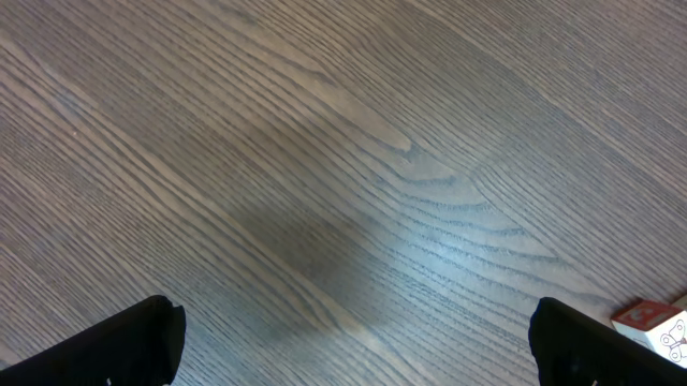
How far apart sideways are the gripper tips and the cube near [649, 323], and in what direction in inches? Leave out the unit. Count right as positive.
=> 7.8
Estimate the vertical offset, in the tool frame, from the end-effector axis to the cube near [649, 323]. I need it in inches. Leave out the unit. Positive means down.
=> 4.0
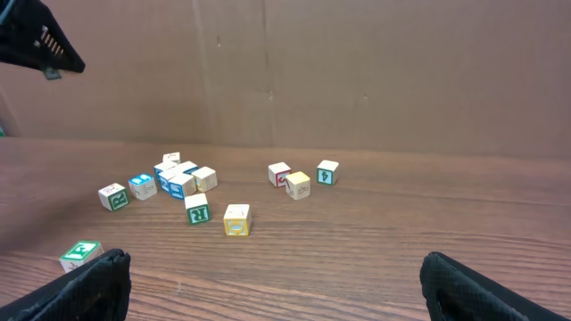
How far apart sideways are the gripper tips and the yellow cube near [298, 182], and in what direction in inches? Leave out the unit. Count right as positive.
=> 0.8
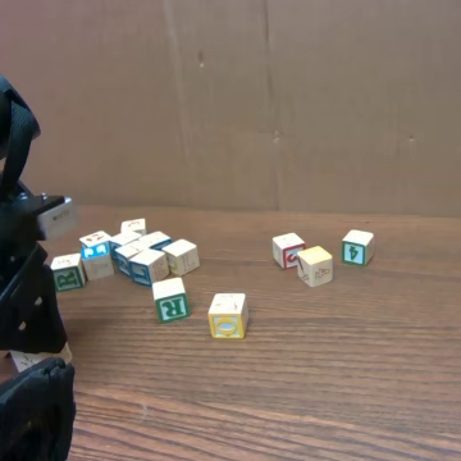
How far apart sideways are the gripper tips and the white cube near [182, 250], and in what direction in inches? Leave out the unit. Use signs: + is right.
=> -5.2
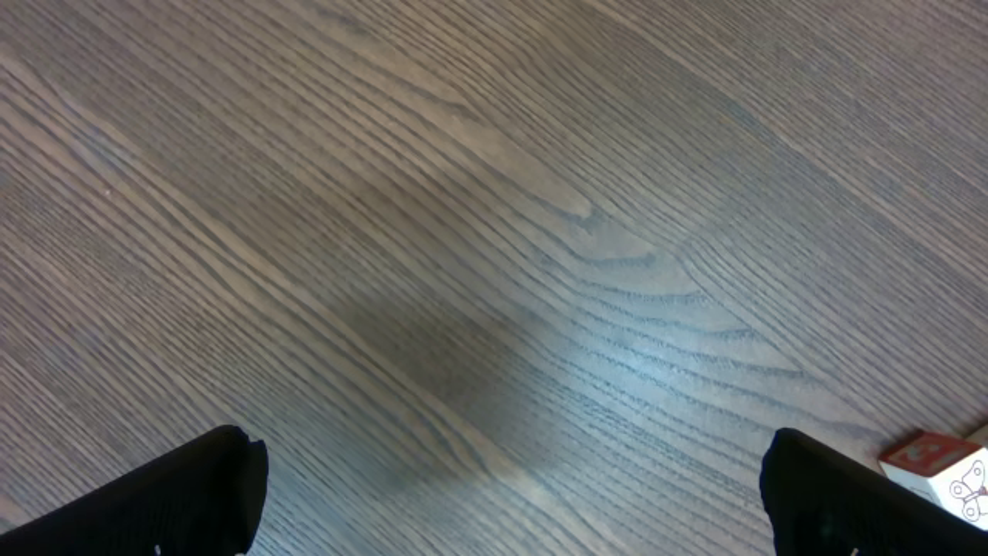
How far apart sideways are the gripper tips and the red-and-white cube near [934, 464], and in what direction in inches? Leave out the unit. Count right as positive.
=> 7.8
